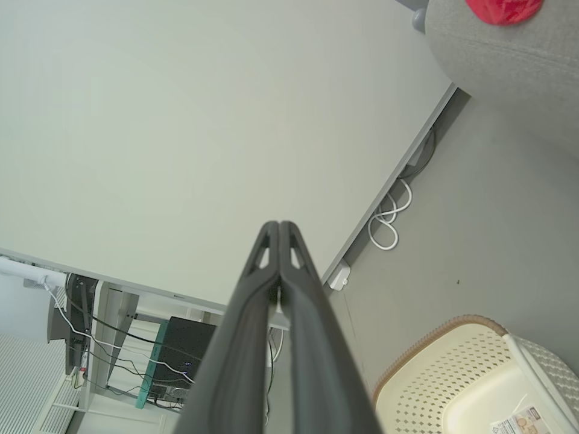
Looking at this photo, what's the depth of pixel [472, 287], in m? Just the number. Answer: 0.562
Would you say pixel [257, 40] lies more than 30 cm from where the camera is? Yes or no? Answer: Yes.
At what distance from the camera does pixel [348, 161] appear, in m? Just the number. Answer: 0.753
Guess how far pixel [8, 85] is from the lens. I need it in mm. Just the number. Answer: 574
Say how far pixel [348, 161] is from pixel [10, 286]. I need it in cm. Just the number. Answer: 113.6
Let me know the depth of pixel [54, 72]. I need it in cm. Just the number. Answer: 57.5
